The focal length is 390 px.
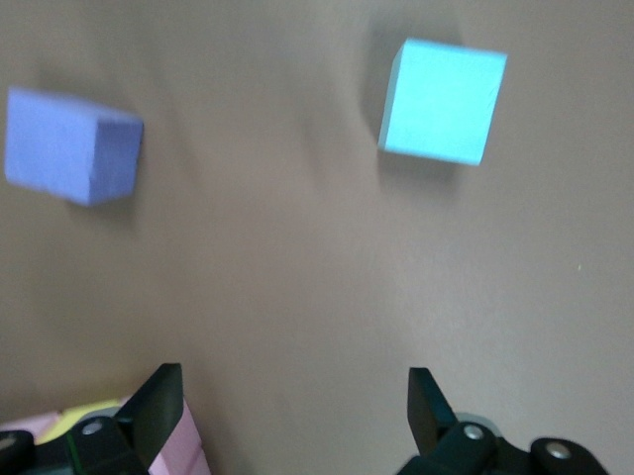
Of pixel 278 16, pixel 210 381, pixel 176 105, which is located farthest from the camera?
pixel 210 381

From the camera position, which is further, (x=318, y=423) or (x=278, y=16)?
(x=318, y=423)

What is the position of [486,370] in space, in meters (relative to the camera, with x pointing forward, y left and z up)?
(0.332, -0.145, -0.112)

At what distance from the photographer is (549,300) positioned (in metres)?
0.312

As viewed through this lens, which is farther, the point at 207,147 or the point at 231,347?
the point at 231,347

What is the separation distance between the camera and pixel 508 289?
31.2 cm

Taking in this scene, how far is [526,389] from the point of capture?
0.334 m

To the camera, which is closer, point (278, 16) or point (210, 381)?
point (278, 16)

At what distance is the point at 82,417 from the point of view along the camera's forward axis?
0.369m

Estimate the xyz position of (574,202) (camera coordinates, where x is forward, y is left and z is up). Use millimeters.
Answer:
(290, -194, 30)

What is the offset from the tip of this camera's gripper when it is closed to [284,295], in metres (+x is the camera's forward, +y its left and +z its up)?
(0.163, 0.020, 0.017)

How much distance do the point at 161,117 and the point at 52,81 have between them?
90 millimetres

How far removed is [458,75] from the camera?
0.221m

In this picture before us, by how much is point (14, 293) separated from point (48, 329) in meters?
0.043

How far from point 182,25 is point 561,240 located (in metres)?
0.330

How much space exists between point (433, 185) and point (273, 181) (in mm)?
124

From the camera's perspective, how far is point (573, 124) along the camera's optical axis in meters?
0.276

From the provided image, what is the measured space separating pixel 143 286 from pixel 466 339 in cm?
28.3

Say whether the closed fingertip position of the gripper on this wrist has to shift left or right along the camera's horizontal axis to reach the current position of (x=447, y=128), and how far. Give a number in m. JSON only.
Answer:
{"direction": "right", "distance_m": 0.086}

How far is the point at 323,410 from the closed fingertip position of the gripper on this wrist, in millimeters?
212

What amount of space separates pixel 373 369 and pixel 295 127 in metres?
0.217

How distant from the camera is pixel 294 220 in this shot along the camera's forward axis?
310 millimetres

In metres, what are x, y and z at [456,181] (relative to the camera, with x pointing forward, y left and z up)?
(0.293, -0.104, 0.046)

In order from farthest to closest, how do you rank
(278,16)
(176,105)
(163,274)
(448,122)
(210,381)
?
(210,381), (163,274), (176,105), (278,16), (448,122)

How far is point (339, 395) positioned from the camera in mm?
349

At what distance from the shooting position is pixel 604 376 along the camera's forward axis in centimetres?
32.5

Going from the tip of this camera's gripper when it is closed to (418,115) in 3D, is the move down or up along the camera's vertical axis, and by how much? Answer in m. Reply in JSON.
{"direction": "up", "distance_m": 0.138}
